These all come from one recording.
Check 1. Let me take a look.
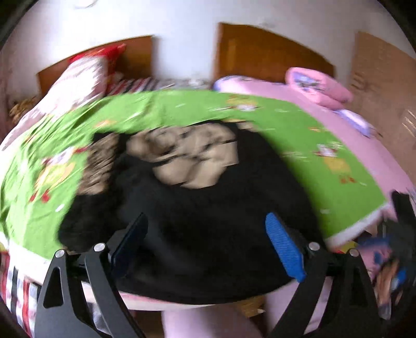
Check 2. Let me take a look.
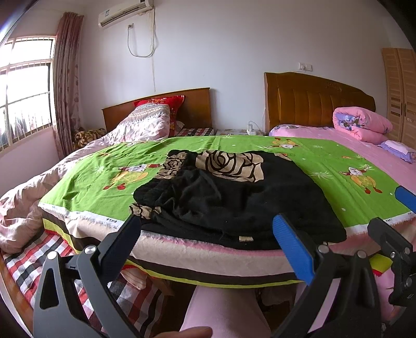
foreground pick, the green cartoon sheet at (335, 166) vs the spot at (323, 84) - The green cartoon sheet at (335, 166)
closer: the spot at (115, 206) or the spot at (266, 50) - The spot at (115, 206)
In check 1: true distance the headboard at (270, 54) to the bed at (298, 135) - 148.5 centimetres
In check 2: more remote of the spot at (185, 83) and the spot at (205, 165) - The spot at (185, 83)
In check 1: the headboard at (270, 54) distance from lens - 123.3 centimetres
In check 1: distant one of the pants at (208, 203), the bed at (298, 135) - The bed
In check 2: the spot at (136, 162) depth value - 44.4 centimetres
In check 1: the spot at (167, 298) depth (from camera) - 9.5 centimetres
